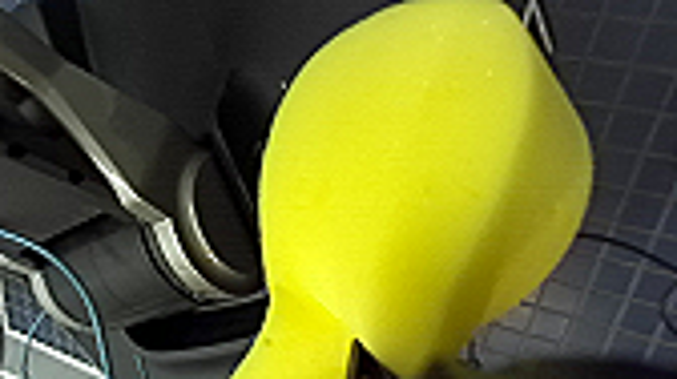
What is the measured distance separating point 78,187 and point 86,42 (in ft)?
1.007

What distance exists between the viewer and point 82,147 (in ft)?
0.682

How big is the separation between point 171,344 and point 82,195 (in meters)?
0.208

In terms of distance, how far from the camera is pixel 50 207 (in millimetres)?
215

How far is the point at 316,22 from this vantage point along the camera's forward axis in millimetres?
276

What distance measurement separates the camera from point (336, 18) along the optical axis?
273 millimetres

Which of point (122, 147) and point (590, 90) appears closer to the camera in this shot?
point (122, 147)

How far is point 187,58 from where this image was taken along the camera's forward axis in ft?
1.192

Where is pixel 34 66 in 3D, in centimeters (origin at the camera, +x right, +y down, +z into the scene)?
(-16.7, -7.2, 19.8)

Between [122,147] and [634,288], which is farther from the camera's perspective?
[634,288]

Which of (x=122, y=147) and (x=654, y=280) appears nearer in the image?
(x=122, y=147)

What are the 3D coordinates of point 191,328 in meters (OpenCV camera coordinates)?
(-0.141, 0.140, 0.361)

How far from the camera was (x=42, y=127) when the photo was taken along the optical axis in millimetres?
204

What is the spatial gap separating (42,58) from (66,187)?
77 mm

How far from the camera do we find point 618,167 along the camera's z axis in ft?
1.593

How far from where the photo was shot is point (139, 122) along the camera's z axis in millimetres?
235

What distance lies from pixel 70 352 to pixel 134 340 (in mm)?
959

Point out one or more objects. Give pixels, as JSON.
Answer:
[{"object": "sponge", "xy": [433, 191]}]
